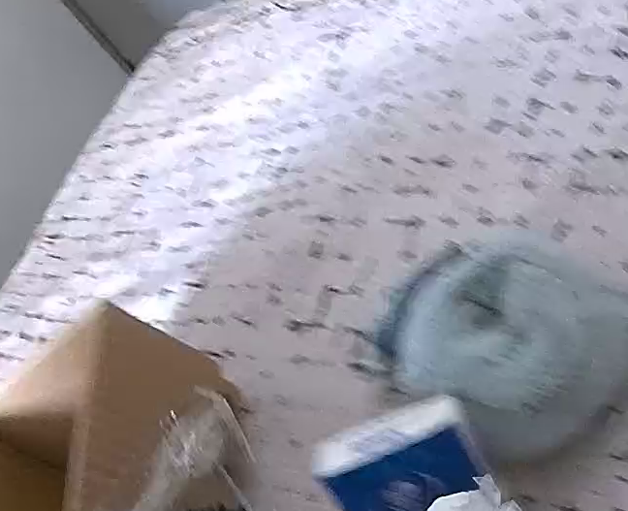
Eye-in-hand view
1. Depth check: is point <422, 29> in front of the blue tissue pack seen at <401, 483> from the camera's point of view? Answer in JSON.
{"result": false}
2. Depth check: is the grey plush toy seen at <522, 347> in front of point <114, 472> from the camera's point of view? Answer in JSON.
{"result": true}
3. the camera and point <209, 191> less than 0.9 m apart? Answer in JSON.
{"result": true}
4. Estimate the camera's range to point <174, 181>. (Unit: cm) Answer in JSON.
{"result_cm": 62.0}
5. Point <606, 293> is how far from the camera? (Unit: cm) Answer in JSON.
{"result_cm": 24.5}
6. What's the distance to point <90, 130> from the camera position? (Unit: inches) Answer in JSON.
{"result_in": 73.3}
